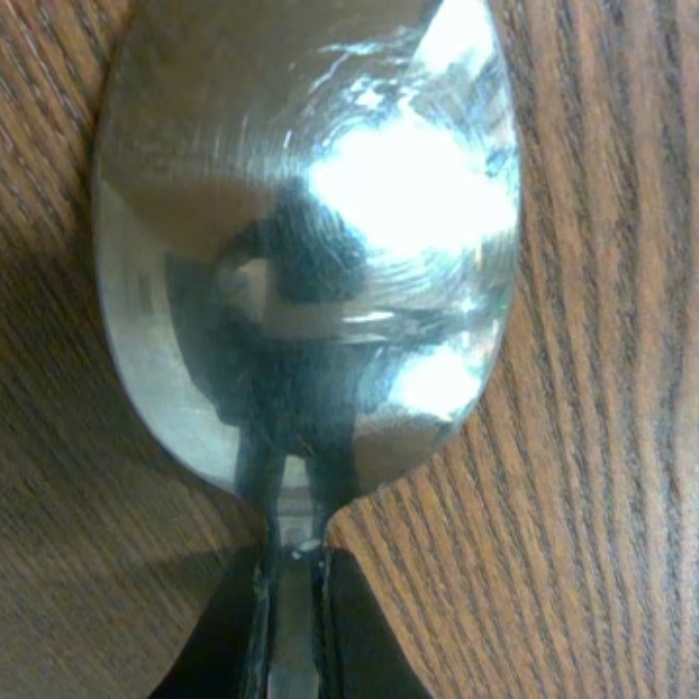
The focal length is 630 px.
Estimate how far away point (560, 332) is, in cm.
7.9
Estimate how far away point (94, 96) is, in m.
0.067
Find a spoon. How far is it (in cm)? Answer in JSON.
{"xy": [307, 167], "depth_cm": 6.7}
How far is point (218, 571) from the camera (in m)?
0.095
